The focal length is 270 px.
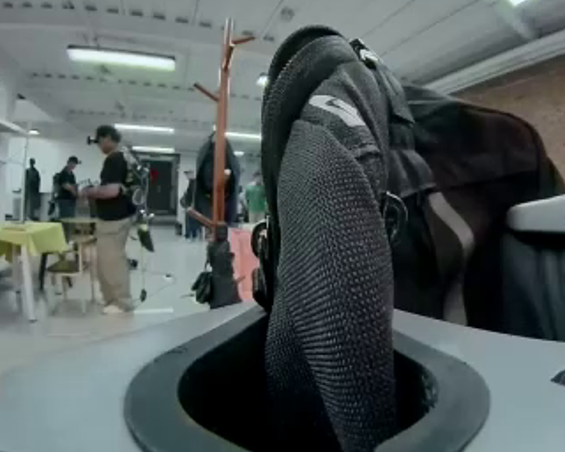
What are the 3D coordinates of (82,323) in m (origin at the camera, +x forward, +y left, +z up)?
(2.081, 1.758, -0.937)

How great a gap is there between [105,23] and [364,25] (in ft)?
9.145

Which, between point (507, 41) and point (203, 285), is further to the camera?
point (507, 41)

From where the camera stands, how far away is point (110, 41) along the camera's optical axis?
2.248 metres

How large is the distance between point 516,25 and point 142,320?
4.482 metres

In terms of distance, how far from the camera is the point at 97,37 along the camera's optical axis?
84.00 inches

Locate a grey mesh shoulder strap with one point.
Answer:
(323, 286)

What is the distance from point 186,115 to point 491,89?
17.643 feet

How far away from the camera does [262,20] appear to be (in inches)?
88.68

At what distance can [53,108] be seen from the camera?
4.443 metres

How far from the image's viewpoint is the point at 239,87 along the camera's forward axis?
4.060 metres

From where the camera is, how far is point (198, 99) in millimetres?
4485

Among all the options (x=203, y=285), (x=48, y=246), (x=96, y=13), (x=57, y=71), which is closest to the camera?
(x=203, y=285)

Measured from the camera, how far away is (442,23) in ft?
6.675

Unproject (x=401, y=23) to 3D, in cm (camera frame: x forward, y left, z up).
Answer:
(214.5, -127.3, 208.9)

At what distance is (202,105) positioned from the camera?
15.383 ft

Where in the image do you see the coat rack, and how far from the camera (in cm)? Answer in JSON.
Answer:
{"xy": [221, 145], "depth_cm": 79.7}

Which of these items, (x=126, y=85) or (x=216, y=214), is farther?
(x=126, y=85)

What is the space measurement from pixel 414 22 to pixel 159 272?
4402mm
